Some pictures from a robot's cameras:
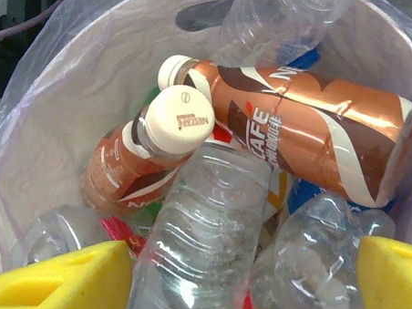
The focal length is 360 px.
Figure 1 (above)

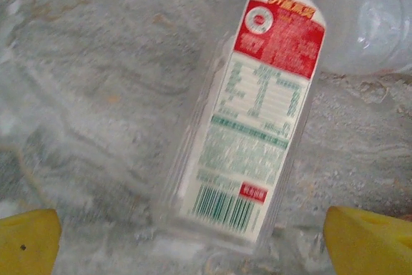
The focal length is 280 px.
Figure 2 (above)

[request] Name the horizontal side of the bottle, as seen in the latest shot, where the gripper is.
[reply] left
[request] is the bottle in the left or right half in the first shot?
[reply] left
